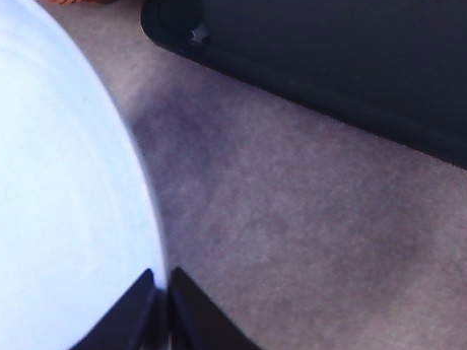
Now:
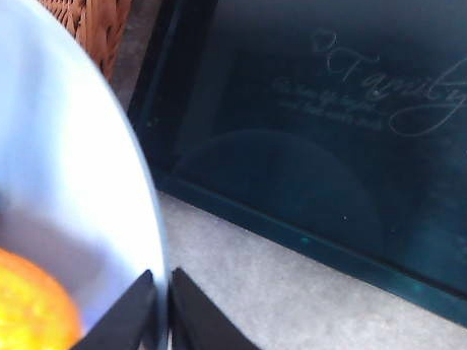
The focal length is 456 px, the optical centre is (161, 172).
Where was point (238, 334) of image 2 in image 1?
on the gripper
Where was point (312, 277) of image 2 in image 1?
[290, 115]
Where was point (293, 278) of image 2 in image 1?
[275, 116]
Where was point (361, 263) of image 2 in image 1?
[331, 100]
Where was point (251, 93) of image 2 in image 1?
out of view
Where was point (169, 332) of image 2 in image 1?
on the gripper
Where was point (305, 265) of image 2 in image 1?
[286, 106]
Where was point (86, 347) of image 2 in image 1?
on the gripper
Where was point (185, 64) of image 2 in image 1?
out of view
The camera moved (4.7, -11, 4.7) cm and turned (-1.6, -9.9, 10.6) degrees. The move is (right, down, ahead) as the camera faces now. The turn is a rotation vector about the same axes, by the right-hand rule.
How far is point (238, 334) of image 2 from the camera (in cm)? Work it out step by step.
In image 1: it moves with the camera, so can't triangulate
Estimated depth ≈ 8.5 cm
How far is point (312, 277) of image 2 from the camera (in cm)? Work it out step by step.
In image 1: (290, 115)
Lens distortion: small
With the camera's turn undone = (290, 115) rotated by (1.6, 9.9, -10.6) degrees = (366, 66)
Parallax in y = 66 − 277 = -211 px
Pixels from centre = 66 − 172 = -106 px
Depth = (focal length × move down − pixels from centre × move ahead) / parallax = (456 × (-11) − (-106) × 4.7) / (-211) = (-5016 − (-498.2)) / (-211) = -4517.8 / (-211) = 21.4 cm
